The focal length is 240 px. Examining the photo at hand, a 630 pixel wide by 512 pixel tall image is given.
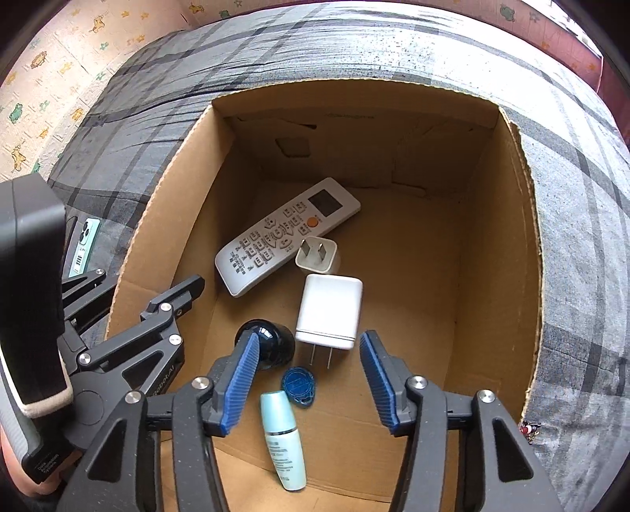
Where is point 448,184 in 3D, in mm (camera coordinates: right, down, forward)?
(117, -76, 172)

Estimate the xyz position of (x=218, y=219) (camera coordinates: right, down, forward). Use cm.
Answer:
(-8.0, -4.7, 19.6)

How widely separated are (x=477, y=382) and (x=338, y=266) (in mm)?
130

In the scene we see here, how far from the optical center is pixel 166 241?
0.141m

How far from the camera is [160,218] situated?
134mm

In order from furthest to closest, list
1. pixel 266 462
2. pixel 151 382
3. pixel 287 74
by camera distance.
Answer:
pixel 287 74
pixel 266 462
pixel 151 382

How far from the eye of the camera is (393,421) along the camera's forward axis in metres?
0.065

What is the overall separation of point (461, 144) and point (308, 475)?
0.938 feet

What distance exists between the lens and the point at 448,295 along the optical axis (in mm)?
172

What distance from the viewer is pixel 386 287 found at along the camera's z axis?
18.5cm

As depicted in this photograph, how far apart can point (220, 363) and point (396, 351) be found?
0.131 metres

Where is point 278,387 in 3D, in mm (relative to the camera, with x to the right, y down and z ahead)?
(-27, 94, 183)

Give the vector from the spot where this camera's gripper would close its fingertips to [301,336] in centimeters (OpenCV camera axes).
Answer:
(-0.7, 0.7, 3.5)

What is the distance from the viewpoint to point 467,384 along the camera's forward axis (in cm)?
11.6

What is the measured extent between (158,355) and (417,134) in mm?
210

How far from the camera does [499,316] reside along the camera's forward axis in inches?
3.84

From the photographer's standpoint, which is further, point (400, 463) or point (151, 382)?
point (400, 463)

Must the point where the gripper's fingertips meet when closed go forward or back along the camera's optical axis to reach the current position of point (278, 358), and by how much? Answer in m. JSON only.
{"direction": "forward", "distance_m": 0.033}

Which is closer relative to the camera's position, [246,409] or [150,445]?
[150,445]

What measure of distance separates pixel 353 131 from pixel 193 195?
0.126m

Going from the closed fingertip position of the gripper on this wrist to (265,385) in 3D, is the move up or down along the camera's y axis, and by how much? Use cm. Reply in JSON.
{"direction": "down", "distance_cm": 5.7}

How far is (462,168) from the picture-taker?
0.148m

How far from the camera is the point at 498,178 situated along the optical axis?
10.7cm

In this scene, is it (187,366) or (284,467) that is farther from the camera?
(187,366)

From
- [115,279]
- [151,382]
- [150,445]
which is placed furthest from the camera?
[115,279]

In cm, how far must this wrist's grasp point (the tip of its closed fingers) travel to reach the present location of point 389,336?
7.6

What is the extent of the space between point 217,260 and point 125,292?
3.69 inches
